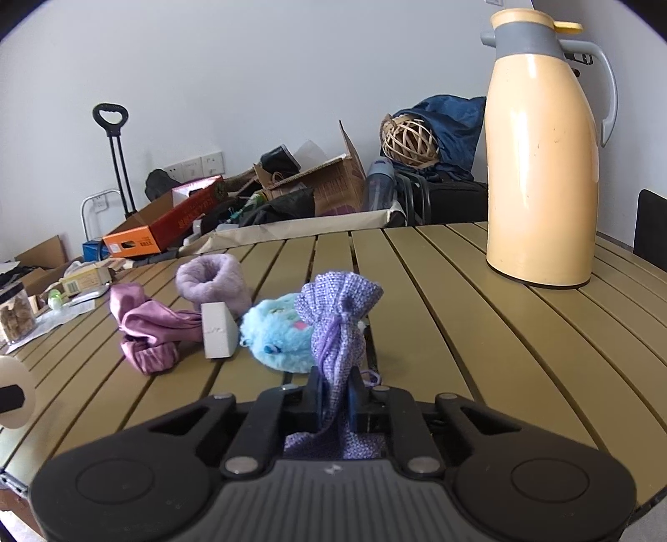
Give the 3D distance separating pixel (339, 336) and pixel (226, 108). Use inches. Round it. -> 46 inches.
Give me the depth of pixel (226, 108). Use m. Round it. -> 0.94 meters.
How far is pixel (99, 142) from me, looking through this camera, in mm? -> 931 millimeters.
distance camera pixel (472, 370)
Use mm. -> 190 millimeters.
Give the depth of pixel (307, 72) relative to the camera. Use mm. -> 886 millimeters.
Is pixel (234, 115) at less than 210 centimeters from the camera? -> Yes.
